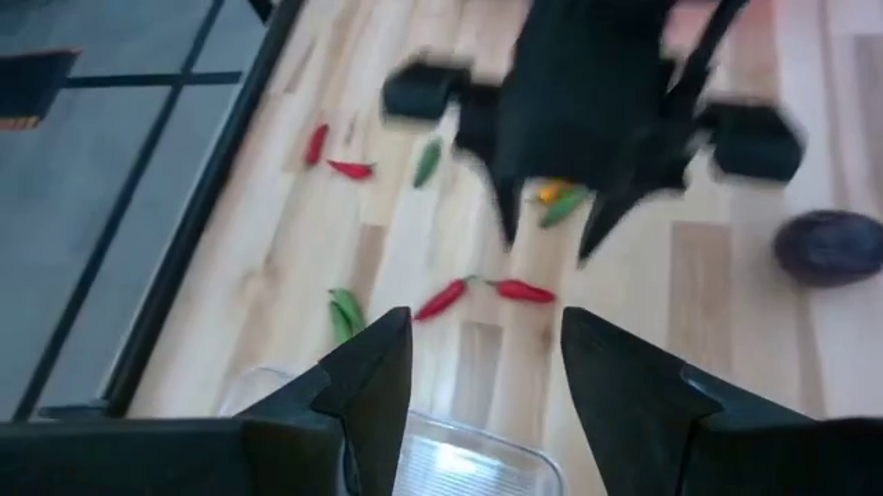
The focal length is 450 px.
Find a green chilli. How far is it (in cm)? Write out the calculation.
Location: (431, 157)
Edge pixels: (419, 187), (437, 137)
Size in the image = √((437 - 419)² + (187 - 137)²) = 53 px
Real size ≈ 5.7 cm
Depth = focal length · real size / size in the image = 450 · 5.7 / 53 = 48.4 cm
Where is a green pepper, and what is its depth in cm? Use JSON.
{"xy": [345, 298], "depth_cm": 42.4}
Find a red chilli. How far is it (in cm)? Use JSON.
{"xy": [356, 171], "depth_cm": 48.3}
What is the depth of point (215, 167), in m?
0.524
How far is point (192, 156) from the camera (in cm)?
177.0
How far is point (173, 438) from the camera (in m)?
0.036
